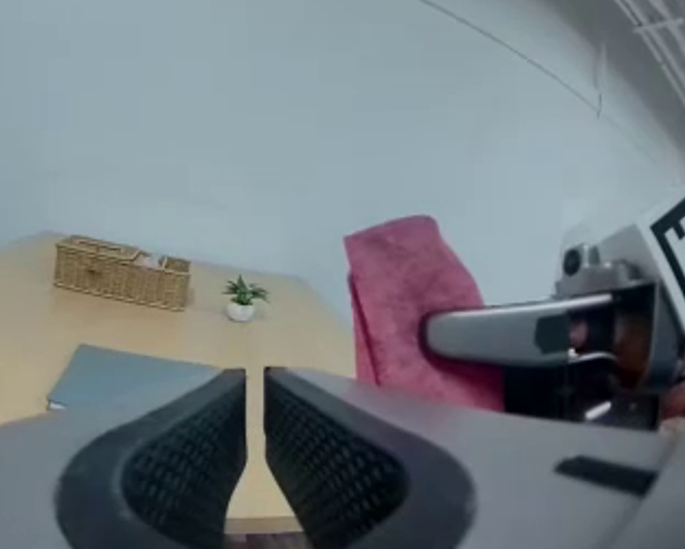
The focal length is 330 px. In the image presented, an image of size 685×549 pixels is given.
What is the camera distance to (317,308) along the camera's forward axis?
1.012 m

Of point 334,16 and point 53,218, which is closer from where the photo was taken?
point 53,218

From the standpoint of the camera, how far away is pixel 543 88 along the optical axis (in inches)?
69.23

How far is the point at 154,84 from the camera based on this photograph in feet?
3.121

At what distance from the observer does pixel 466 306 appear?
7.97 inches

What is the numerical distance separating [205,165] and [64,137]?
0.574 meters

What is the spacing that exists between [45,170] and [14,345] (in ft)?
3.154

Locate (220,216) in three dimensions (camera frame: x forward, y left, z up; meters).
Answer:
(1.185, 0.461, 0.215)

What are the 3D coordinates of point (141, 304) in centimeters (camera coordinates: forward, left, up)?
(63.8, 42.9, -8.2)

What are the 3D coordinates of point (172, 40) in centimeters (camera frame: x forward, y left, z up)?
(92.9, 61.3, 88.9)

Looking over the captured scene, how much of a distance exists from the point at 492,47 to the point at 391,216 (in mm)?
1134

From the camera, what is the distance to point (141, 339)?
0.515m

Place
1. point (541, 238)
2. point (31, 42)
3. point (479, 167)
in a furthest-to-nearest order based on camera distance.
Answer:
point (541, 238)
point (479, 167)
point (31, 42)

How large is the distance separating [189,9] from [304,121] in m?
0.664

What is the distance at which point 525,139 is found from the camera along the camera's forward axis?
174.9 centimetres

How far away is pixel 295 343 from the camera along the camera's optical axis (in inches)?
28.18

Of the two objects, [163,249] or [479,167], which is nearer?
[163,249]

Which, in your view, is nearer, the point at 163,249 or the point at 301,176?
the point at 163,249

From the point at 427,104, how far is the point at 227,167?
97.4cm

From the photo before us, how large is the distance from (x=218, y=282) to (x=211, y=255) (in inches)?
10.56

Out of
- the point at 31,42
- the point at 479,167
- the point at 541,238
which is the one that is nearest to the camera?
the point at 31,42

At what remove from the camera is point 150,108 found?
0.971 meters

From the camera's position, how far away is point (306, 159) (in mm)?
1266
